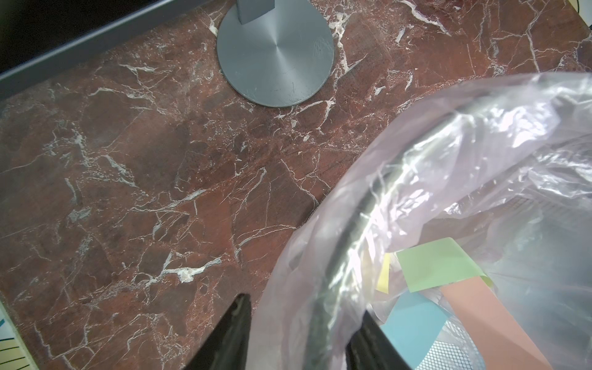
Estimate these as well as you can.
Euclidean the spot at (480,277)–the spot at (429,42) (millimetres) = 402
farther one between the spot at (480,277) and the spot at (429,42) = spot at (429,42)
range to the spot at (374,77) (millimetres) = 373
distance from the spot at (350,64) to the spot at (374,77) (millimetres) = 50
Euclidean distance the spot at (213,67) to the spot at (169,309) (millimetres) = 366
